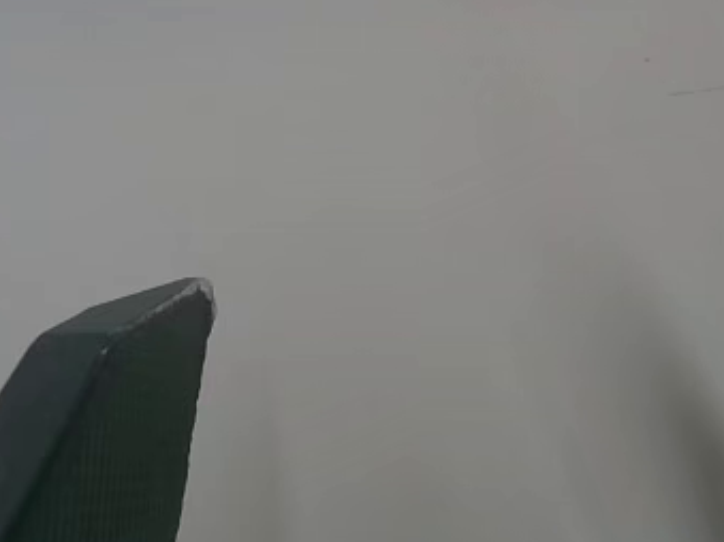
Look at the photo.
<question>What's the range from the camera to the spot at pixel (545, 250)? No need to be exact.</question>
<answer>163 millimeters.</answer>
<question>What's the depth of the spot at pixel (182, 470) in this frame? No need to be exact.</question>
<answer>90 millimeters.</answer>
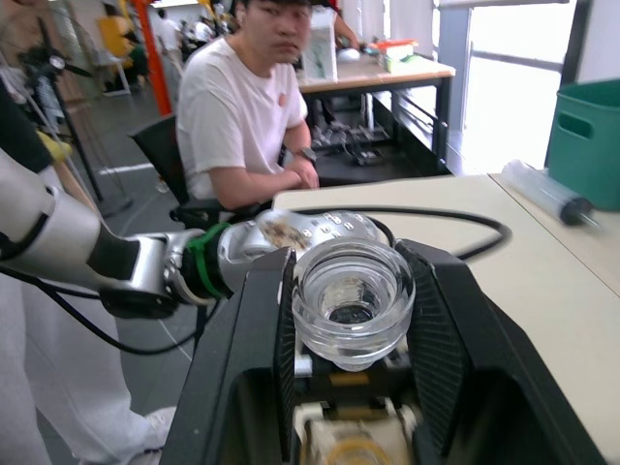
<question>What's the range from the camera to the spot at pixel (582, 19)? No need to be exact.</question>
<answer>1085 millimeters.</answer>
<question>What's the depth of the spot at pixel (154, 447) in this frame? No need to be exact.</question>
<answer>1058 millimeters.</answer>
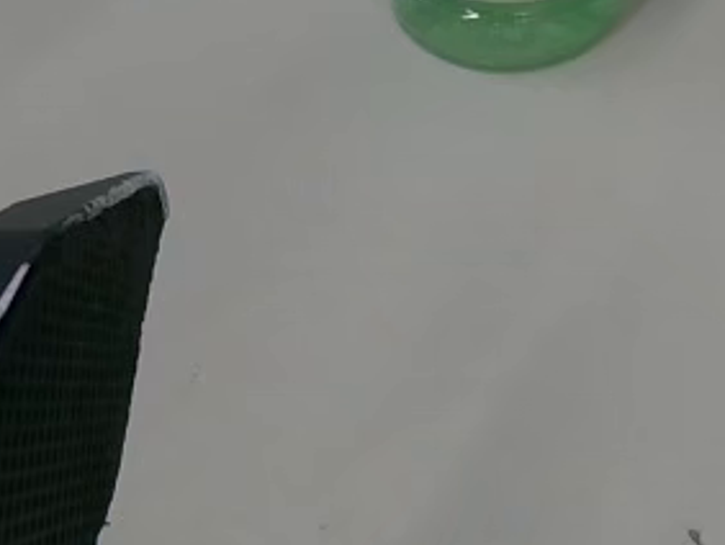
<question>What's the range from the camera to the spot at pixel (440, 471)? No need to be exact.</question>
<answer>194 millimeters.</answer>
<question>What's the depth of the spot at pixel (515, 356) in this frame? No need to be exact.</question>
<answer>206 millimeters.</answer>
